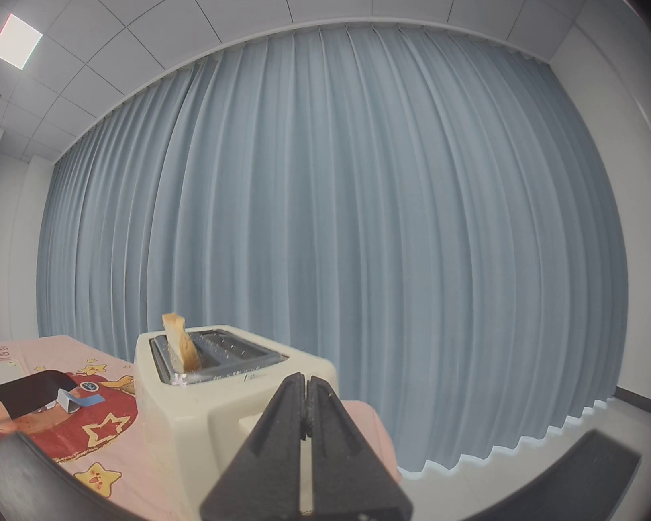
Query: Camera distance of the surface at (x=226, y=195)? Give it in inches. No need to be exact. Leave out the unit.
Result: 38
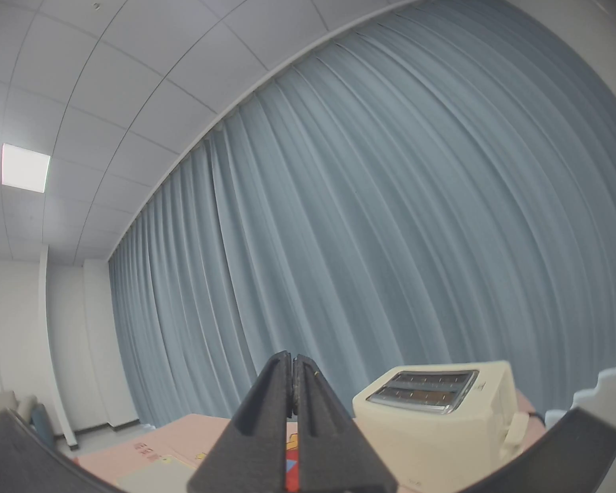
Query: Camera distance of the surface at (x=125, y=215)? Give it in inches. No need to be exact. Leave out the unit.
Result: 87
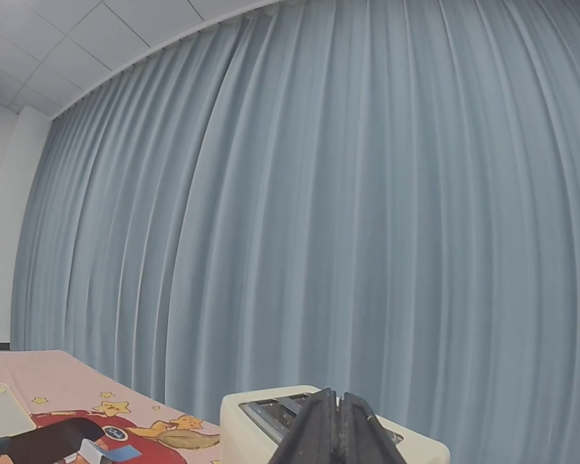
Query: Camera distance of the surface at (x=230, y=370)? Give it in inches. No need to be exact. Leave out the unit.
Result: 41
